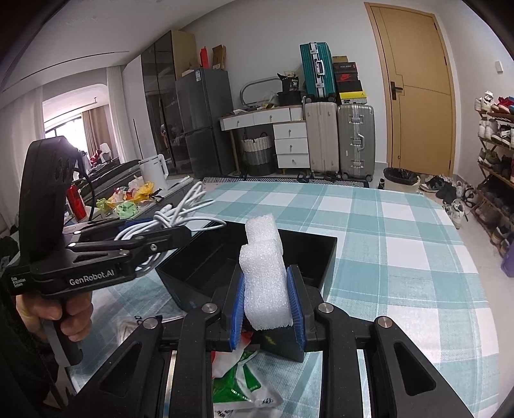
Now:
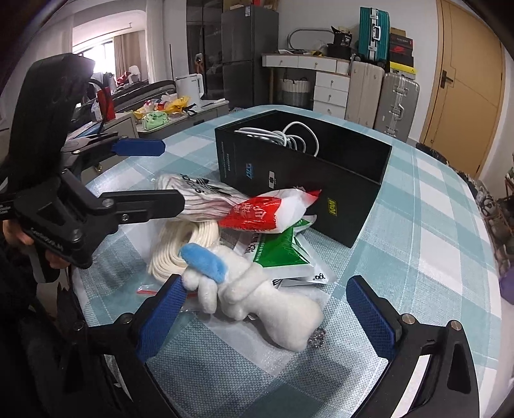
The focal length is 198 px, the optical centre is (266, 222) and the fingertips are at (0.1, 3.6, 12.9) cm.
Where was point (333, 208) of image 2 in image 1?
[271, 340]
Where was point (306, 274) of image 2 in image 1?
[250, 406]
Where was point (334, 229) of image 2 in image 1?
[281, 350]
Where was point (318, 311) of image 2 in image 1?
out of view
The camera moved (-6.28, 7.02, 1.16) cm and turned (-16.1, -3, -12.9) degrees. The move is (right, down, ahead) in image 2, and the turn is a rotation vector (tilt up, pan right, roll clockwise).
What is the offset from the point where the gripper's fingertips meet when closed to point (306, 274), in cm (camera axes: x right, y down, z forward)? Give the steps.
Same point in image 1: (250, 406)
Lens distortion: too large to triangulate
Depth: about 12.9 cm
Right of the camera = (x - centre x) * depth / focal length = (306 - 266) * 12.9 / 198 = 2.6 cm
Down from the camera = (y - centre y) * depth / focal length = (274 - 222) * 12.9 / 198 = 3.4 cm
Offset = (right, down, depth) - fingertips = (2.6, 3.4, 12.9) - (0.1, 3.6, 12.9) = (2.5, -0.2, 0.0) cm
If I closed now, would that point be between the fingertips? maybe
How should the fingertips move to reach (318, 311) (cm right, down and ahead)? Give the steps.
Same point in image 1: out of view, so can't triangulate
Depth: about 11.2 cm
Right of the camera: about 3.2 cm
Down from the camera: about 5.5 cm
Offset = (right, down, depth) - fingertips = (3.2, 5.5, 11.2) - (0.1, 3.6, 12.9) = (3.1, 1.9, -1.7) cm
If I closed now, would that point be between the fingertips? maybe
